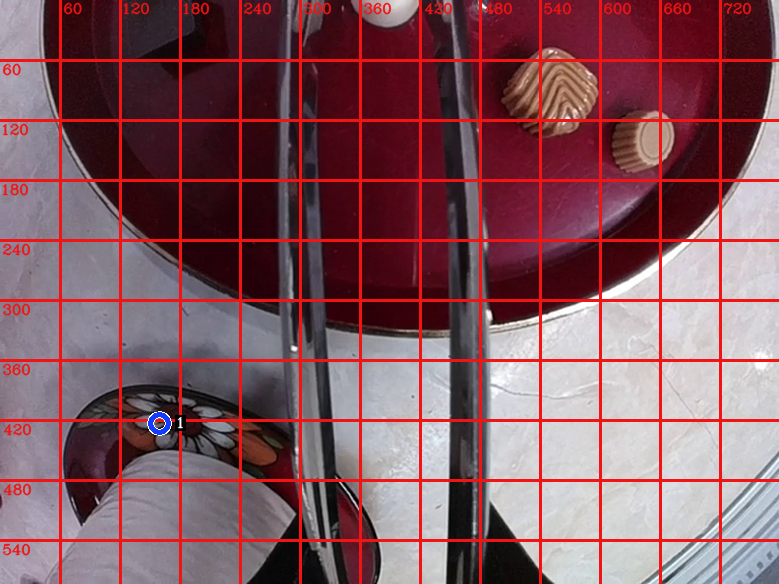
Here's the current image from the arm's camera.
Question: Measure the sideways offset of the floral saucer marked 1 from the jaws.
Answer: Left by 9.8 centimeters.

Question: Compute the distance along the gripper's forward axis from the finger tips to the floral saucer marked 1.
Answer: 5.5 centimeters.

